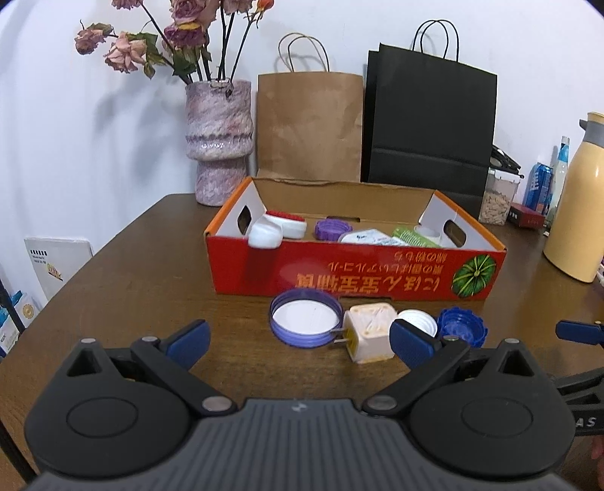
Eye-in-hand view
Operator: At what distance from the camera does the plain white wall located at (94, 150) appear?
Robot: Roughly 0.572 m from the viewpoint.
Operator: Depth-wise, the dark wooden counter located at (132, 279) or the black paper bag located at (430, 125): which comes first?
Robot: the dark wooden counter
Operator: distance camera the surface at (105, 369)
Robot: Roughly 0.065 m.
Operator: How long would a straight line from the brown paper bag located at (310, 125) to the marbled purple vase located at (219, 139) be?
Robot: ~0.170 m
Operator: Compute the depth of the surface at (287, 215) in camera coordinates.
Robot: Approximately 0.330 m.
Operator: distance from camera to the marbled purple vase located at (219, 139)?
Robot: Its depth is about 0.454 m.
